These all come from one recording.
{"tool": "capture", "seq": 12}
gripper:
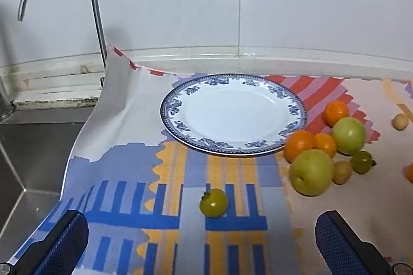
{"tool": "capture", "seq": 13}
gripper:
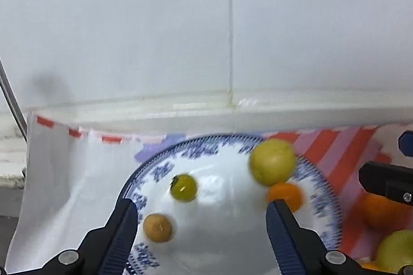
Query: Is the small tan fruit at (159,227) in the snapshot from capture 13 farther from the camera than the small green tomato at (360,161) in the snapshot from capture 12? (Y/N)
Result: N
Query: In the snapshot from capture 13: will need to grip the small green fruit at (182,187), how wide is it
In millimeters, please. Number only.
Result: 28
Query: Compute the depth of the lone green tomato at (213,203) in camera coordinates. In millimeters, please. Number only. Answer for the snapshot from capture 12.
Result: 260
